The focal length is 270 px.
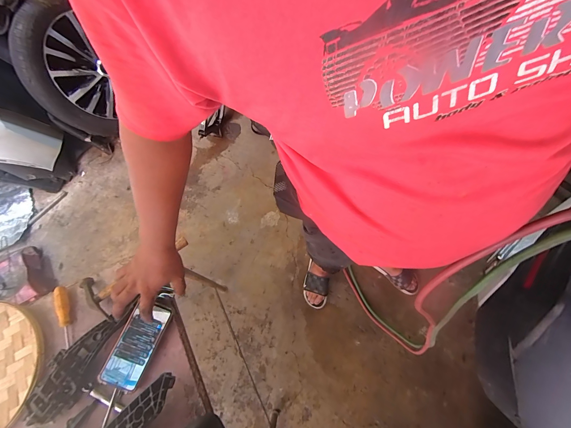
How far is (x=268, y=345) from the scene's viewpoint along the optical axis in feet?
3.85

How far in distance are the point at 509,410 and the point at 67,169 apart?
2035 millimetres

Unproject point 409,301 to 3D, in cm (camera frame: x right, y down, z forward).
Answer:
(58.3, 41.1, 125.9)

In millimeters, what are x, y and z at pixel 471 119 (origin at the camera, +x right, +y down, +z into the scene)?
(145, -73, 208)

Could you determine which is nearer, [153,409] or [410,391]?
[153,409]

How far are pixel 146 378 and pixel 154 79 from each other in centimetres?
54.5

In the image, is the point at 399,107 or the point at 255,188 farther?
the point at 255,188

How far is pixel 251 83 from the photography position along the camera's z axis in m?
0.20

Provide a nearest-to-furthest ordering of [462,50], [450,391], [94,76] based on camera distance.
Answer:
[462,50], [450,391], [94,76]

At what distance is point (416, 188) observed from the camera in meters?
0.25

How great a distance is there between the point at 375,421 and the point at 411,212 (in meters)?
1.16

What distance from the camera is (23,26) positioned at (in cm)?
107.3

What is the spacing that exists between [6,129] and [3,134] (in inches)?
1.11

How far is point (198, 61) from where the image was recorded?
0.701 ft

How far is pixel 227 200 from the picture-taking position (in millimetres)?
1488

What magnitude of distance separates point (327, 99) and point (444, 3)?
80 millimetres

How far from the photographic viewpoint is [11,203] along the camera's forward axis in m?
1.40

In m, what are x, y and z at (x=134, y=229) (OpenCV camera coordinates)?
(-0.769, 0.079, 1.368)

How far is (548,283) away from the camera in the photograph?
657 millimetres

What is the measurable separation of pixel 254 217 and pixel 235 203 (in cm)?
13.9

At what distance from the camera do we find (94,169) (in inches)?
59.27

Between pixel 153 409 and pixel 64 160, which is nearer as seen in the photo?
pixel 153 409

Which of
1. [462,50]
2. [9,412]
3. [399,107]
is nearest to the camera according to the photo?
[462,50]
